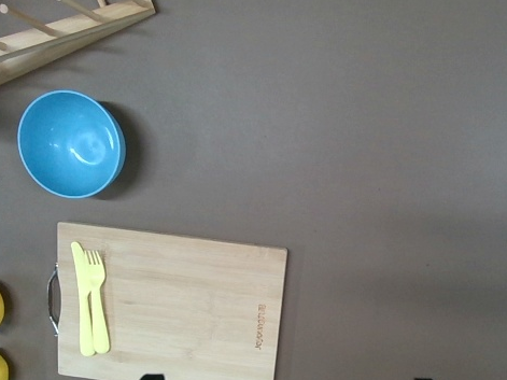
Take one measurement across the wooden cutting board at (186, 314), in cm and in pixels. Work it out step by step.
True size ≈ 32.5 cm
Edge pixels: (62, 300), (279, 325)
Size in the image = √((279 - 62)² + (325 - 300)²) = 218 px
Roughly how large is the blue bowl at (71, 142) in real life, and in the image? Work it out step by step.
True size ≈ 13.2 cm
Edge pixels: (34, 179), (105, 108)
Size in the image = √((105 - 34)² + (179 - 108)²) = 100 px
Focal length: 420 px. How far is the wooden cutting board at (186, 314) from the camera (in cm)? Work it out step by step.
Distance = focal length · true size / size in the image = 420 · 32.5 / 218 = 62.6 cm
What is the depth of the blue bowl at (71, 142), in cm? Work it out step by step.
Distance = focal length · true size / size in the image = 420 · 13.2 / 100 = 55.4 cm
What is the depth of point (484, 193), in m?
0.576
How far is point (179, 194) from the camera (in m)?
0.590
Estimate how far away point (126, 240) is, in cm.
59.1
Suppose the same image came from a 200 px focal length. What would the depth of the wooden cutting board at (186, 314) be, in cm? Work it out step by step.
Distance = focal length · true size / size in the image = 200 · 32.5 / 218 = 29.8 cm
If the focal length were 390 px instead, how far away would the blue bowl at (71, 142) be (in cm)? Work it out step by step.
Distance = focal length · true size / size in the image = 390 · 13.2 / 100 = 51.5 cm
